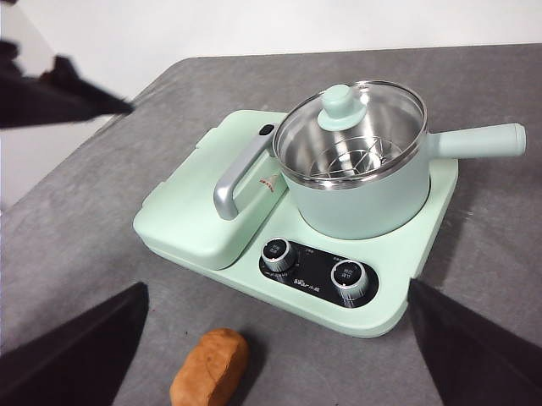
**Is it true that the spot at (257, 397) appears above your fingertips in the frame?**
No.

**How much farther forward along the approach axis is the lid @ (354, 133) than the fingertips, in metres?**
Roughly 0.282 m.

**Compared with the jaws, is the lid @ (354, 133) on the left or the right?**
Hmm, right.

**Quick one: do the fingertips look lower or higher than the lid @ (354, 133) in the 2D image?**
In the 2D image, the fingertips appear lower than the lid @ (354, 133).

